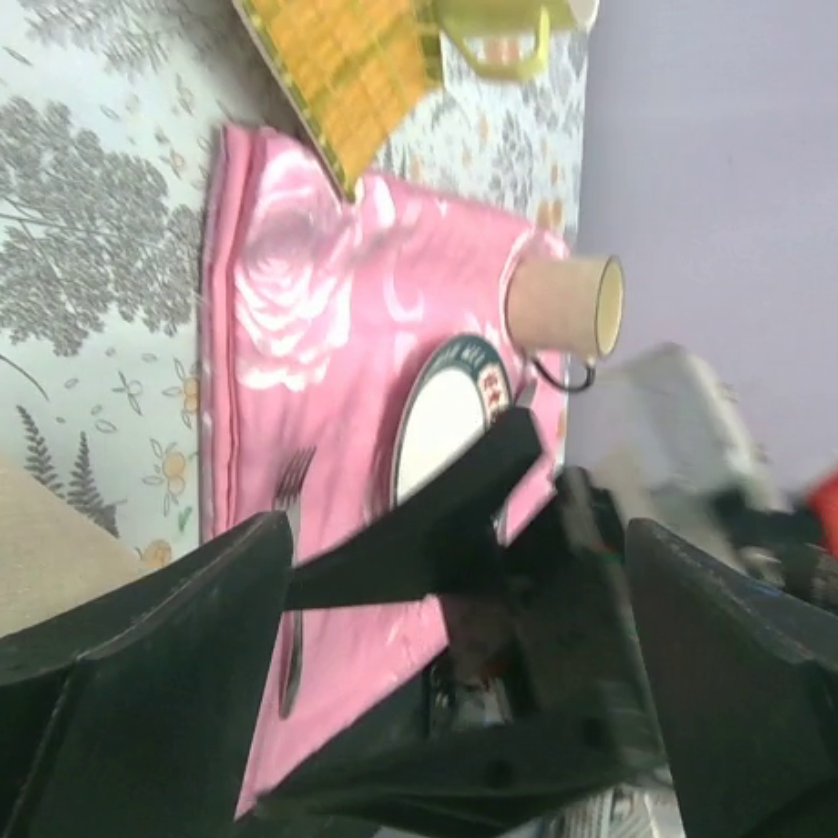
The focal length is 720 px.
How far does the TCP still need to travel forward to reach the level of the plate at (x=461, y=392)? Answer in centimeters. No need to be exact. 31 centimeters
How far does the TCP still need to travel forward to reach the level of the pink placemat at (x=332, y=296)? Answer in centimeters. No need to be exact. 25 centimeters
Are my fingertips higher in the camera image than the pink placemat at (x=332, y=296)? no
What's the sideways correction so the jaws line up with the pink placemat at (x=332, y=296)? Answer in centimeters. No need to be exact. 7 centimeters left
